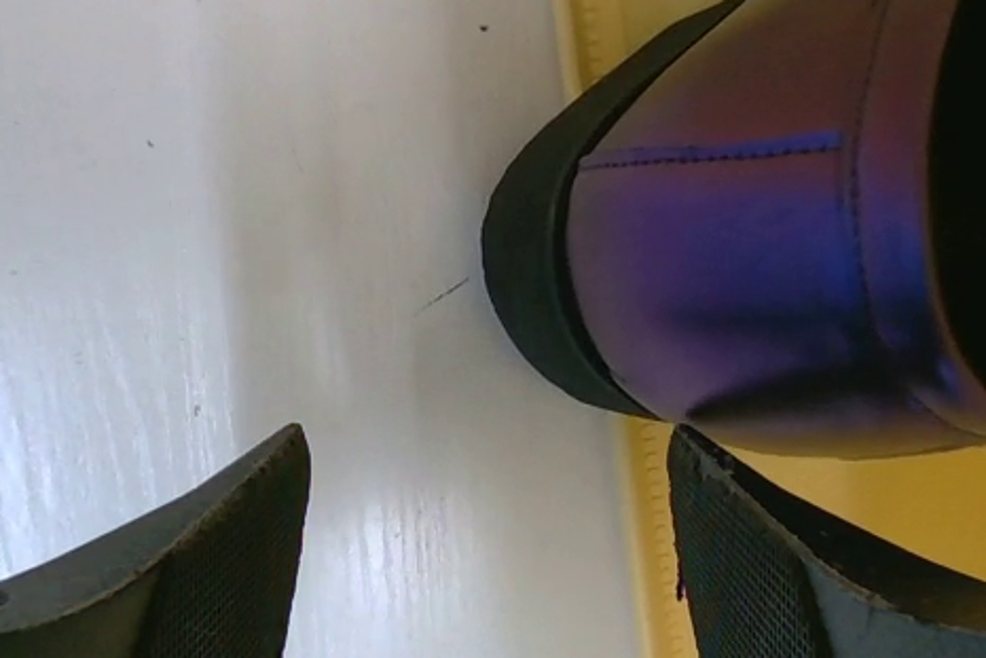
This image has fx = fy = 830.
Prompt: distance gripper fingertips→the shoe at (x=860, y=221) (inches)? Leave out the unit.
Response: 2.9

